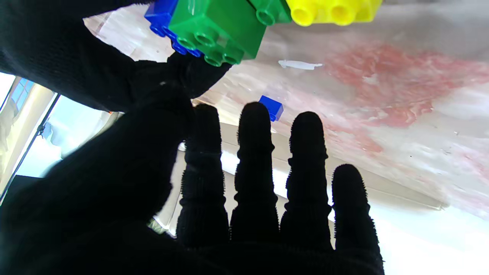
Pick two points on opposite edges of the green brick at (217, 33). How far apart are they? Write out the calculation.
True span: about 4.1 cm
Endpoints: (175, 33), (264, 33)
Span in the image = 264 - 175 = 89 px
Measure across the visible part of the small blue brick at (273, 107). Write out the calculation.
True span: about 3.5 cm
Endpoints: (267, 97), (279, 117)
Span in the image = sqrt((279 - 267)^2 + (117 - 97)^2) = 23 px
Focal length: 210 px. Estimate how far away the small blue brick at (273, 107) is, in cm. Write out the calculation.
Depth = focal length * true span / span in the image = 210 * 3.5 / 23 = 32.0 cm
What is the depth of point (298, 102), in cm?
26.3
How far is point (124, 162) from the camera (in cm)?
6.1
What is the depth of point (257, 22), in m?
0.097
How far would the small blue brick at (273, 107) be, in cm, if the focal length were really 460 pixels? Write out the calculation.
Depth = focal length * true span / span in the image = 460 * 3.5 / 23 = 70.0 cm
